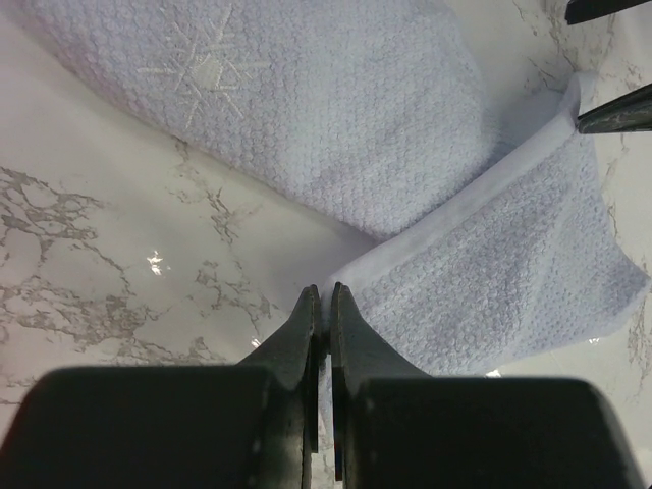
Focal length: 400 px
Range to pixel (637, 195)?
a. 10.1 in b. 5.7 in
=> a. 10.1 in
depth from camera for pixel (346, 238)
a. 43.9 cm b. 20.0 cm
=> b. 20.0 cm
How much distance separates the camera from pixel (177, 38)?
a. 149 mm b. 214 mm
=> a. 149 mm
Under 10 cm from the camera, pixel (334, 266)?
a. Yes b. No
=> b. No
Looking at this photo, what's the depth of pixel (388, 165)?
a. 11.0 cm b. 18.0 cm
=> b. 18.0 cm
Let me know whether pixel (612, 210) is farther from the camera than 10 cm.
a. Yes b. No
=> a. Yes
